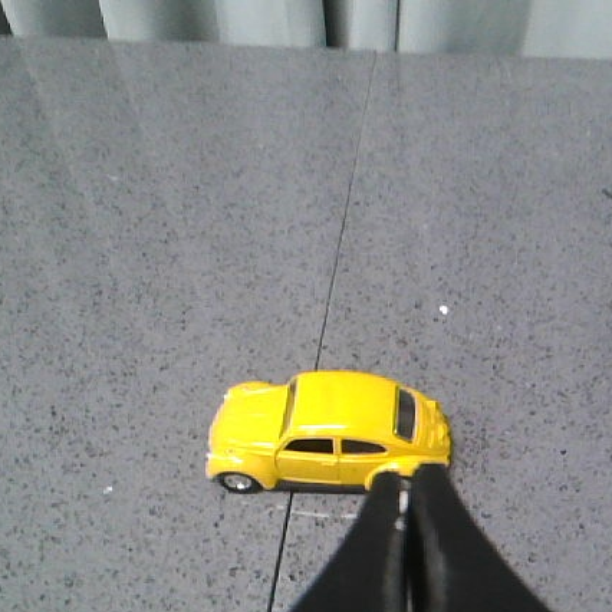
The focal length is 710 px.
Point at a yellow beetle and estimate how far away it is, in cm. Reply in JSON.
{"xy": [326, 427], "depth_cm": 28.6}
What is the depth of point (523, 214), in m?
0.440
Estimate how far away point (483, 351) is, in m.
0.362
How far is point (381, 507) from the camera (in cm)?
9.8
